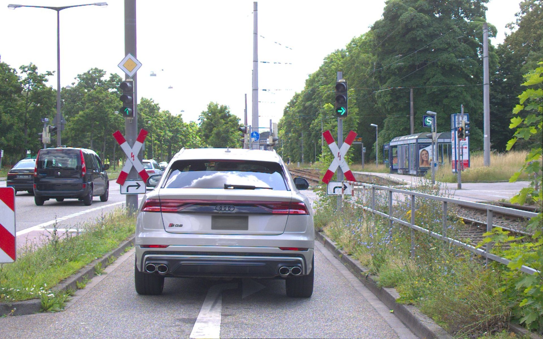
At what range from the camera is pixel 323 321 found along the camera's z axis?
9.36m

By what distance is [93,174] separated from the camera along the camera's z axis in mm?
29803

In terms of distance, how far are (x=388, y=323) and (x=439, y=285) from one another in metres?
1.70

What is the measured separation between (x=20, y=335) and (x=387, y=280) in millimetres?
4391

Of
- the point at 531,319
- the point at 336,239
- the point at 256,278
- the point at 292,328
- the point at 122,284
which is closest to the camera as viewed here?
the point at 531,319

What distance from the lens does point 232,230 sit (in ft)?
32.3

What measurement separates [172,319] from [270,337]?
3.86 ft

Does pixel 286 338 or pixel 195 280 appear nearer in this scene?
pixel 286 338

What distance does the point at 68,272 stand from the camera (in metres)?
11.3

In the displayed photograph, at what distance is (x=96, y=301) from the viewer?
10.3 meters

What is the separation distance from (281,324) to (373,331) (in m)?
0.91

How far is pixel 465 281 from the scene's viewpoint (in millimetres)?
7792

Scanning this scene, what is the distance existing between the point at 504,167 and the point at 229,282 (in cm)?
4404

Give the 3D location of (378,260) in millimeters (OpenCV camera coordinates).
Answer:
(1355, 1172, 12046)

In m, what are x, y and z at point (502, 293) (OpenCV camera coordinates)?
(1.82, 0.99, 7.58)

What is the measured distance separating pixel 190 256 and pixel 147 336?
1.62 meters

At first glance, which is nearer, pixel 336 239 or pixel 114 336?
pixel 114 336

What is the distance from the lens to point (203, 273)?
9.79 meters

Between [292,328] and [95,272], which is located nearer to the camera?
[292,328]

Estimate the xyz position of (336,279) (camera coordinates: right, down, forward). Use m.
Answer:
(0.88, 1.49, 12.78)

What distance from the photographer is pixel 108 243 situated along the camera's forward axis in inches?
603

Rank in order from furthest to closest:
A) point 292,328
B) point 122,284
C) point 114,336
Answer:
point 122,284 > point 292,328 > point 114,336

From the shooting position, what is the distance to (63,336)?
8239mm
